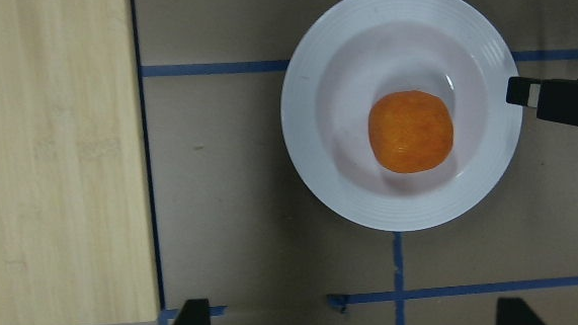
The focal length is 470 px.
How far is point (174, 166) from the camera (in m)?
0.450
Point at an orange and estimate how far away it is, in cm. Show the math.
Location: (409, 123)
Edge pixels: (368, 131), (452, 131)
Apparent size = 452 − 368 = 84 px
True size ≈ 7.4 cm
Distance from the camera = focal length × true size / apparent size = 470 × 7.4 / 84 = 41.4 cm
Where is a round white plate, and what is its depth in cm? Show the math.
Location: (392, 38)
Edge pixels: (281, 107), (520, 107)
Apparent size = 520 − 281 = 239 px
True size ≈ 22.2 cm
Distance from the camera = focal length × true size / apparent size = 470 × 22.2 / 239 = 43.7 cm
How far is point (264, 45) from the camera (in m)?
0.443
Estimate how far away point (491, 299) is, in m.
0.490
